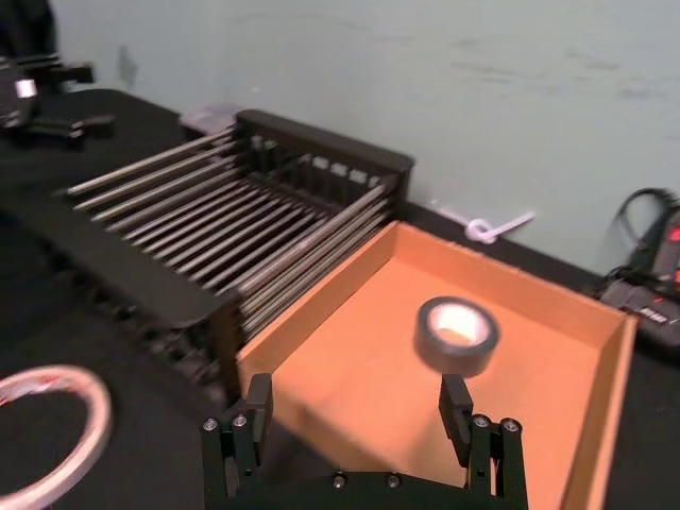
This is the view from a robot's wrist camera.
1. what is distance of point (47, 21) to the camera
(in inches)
That's 34.6 in.
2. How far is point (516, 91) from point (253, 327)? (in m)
My estimate is 0.308 m.
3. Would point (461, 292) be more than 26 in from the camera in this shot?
no
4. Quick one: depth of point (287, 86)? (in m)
About 0.548 m from the camera.
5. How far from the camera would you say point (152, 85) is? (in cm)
Around 74.8 cm.
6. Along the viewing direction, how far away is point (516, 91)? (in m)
Looks like 0.373 m.
